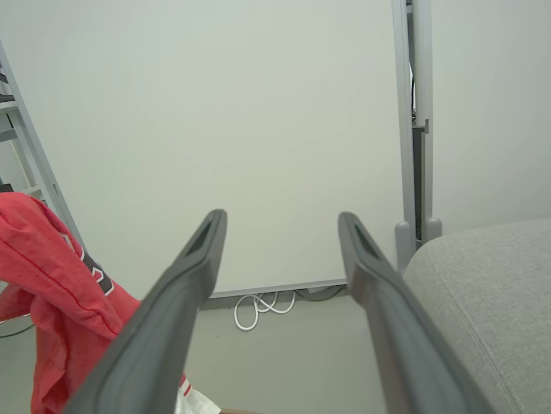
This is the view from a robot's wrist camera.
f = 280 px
Seen from the camera, the spot at pixel (x=498, y=148) lies at a depth of 26 inches.
The spot at pixel (x=287, y=322) has a depth from the camera of 33 inches.
The distance between the camera and the spot at pixel (x=410, y=206) comes out to 29 inches.
